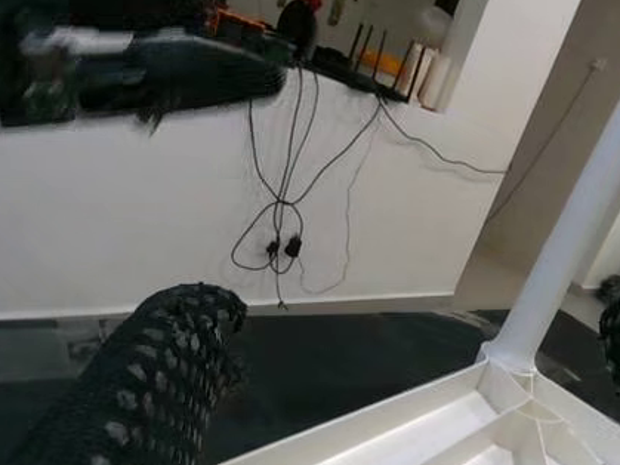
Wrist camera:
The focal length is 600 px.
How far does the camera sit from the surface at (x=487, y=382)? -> Approx. 48.6 centimeters.
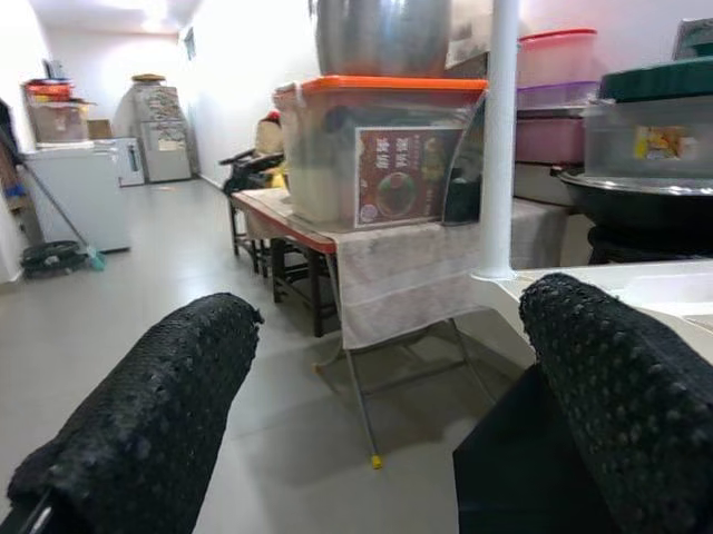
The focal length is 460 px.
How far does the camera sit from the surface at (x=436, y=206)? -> Approx. 93.9 centimeters.
